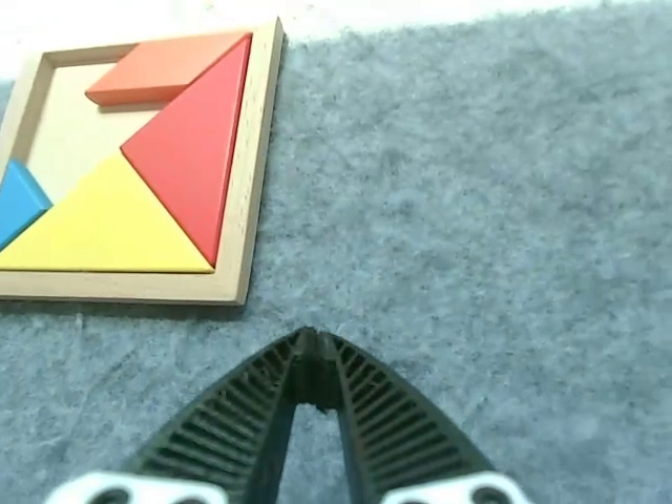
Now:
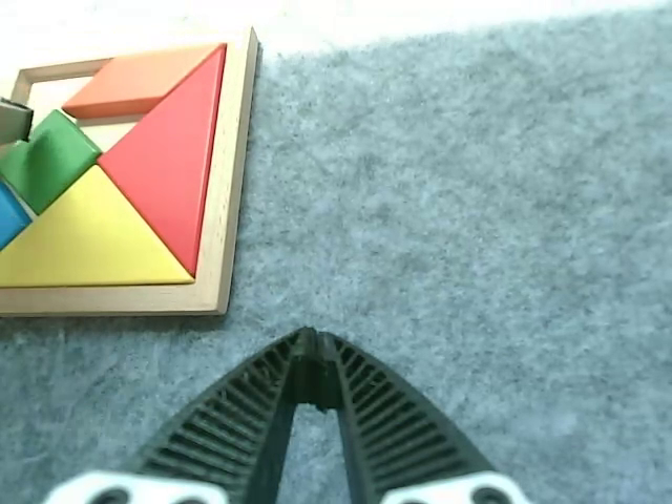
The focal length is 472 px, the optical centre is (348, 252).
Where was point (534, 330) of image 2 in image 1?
[557, 333]
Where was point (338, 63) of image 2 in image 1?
[364, 57]
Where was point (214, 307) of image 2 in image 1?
[233, 297]
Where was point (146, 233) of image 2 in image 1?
[167, 221]
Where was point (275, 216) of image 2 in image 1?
[297, 209]
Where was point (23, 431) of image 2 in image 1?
[38, 414]
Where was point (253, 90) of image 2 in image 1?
[277, 81]
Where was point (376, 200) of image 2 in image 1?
[399, 196]
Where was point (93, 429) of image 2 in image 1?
[109, 415]
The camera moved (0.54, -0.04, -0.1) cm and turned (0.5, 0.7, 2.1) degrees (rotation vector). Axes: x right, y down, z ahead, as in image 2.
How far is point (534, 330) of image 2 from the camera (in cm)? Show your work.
Same point in image 1: (557, 333)
Lens distortion: small
With the camera's turn undone = (557, 333) rotated by (-0.5, -0.7, -2.1) degrees = (553, 329)
Disparity in x = 553 - 534 = 19 px
Pixels from centre = 553 - 348 = 205 px
Depth = (focal length · move right - pixels from centre · move ahead) / disparity = (472 · 0.54 - 205 · (-0.1)) / 19 = (254.88 - (-20.5)) / 19 = 275.38 / 19 = 14.5 cm
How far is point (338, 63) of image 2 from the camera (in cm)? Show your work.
Same point in image 1: (364, 57)
Lens distortion: small
With the camera's turn undone = (364, 57) rotated by (-0.5, -0.7, -2.1) degrees = (351, 62)
Disparity in x = 351 - 338 = 13 px
Pixels from centre = 351 - 348 = 3 px
Depth = (focal length · move right - pixels from centre · move ahead) / disparity = (472 · 0.54 - 3 · (-0.1)) / 13 = (254.88 - (-0.3)) / 13 = 255.18 / 13 = 19.6 cm
